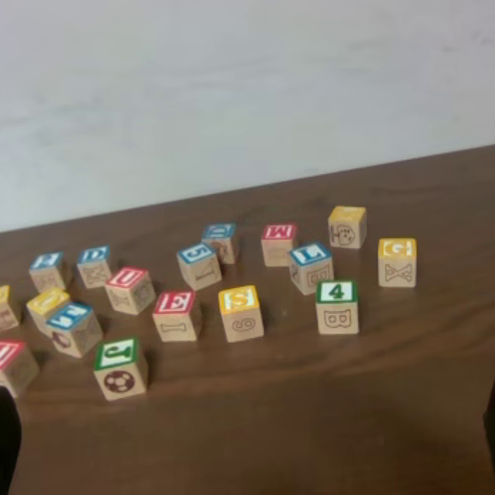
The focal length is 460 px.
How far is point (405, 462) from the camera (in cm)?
25.7
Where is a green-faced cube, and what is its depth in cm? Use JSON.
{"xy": [121, 365], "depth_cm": 32.3}
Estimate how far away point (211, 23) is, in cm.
51.6
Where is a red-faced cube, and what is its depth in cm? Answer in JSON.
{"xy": [179, 315], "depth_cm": 36.3}
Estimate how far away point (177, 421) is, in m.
0.308
